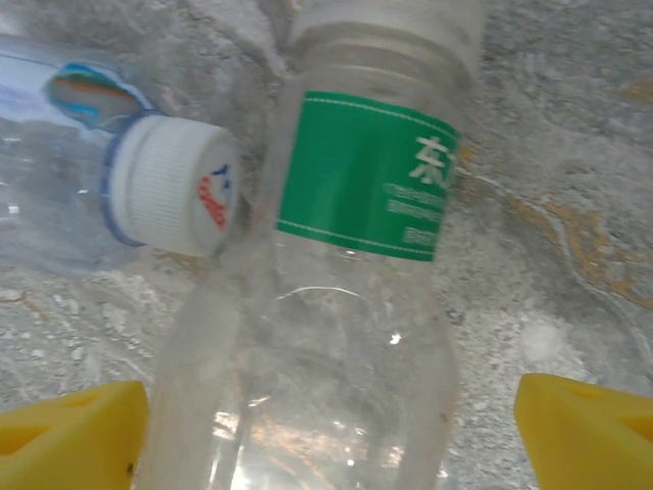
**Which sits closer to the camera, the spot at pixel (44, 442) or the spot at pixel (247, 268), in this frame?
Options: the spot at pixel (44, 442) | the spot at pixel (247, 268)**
the spot at pixel (44, 442)

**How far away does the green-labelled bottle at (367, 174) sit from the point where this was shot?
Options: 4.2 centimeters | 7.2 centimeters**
7.2 centimeters

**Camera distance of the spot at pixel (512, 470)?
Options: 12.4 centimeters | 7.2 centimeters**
12.4 centimeters

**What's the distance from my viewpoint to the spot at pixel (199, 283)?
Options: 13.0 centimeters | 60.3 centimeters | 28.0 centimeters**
13.0 centimeters

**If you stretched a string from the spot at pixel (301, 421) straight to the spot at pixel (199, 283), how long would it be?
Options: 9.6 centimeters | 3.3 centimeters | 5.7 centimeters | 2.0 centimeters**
5.7 centimeters

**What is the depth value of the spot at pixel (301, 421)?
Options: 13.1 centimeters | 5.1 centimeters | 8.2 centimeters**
13.1 centimeters

